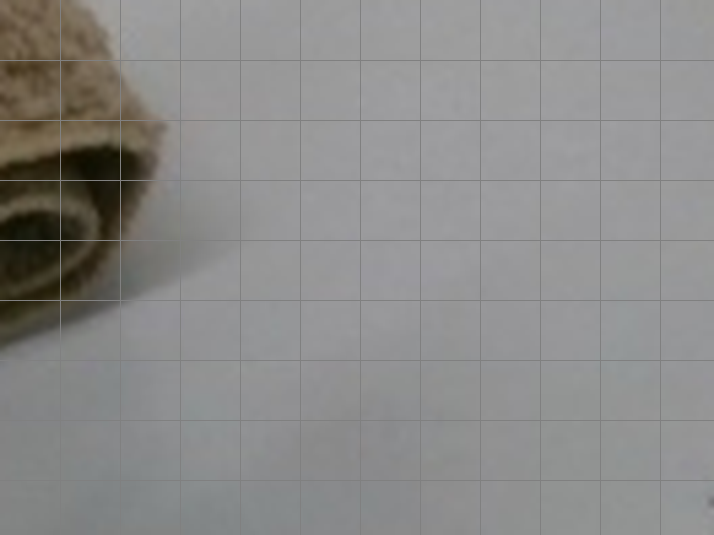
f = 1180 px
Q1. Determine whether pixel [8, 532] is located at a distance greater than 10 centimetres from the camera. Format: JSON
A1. {"answer": true}

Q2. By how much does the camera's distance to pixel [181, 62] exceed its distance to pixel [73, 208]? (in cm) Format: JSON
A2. {"answer_cm": 5.2}

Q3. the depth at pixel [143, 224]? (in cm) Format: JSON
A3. {"answer_cm": 18.7}

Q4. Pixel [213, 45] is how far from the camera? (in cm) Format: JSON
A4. {"answer_cm": 21.2}

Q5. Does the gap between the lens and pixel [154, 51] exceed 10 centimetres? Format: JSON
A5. {"answer": true}

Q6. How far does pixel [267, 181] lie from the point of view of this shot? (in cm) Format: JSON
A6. {"answer_cm": 19.5}

